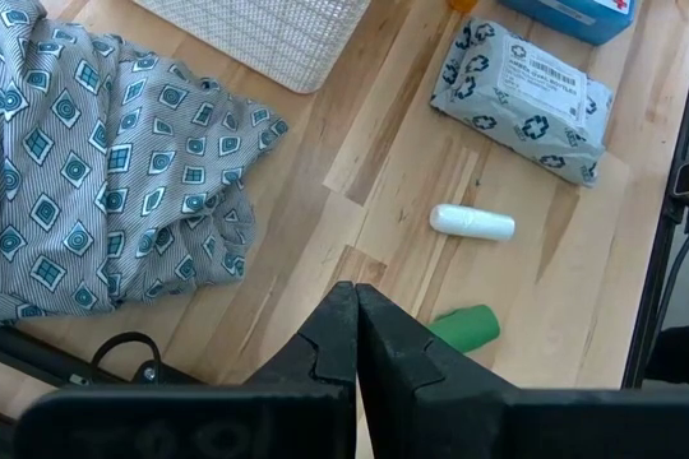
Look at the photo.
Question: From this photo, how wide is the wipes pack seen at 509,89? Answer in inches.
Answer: 4.2

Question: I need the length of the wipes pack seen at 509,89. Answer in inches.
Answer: 6.9

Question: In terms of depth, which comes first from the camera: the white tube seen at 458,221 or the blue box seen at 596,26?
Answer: white tube

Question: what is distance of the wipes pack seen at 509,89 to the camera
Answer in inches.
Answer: 15.6

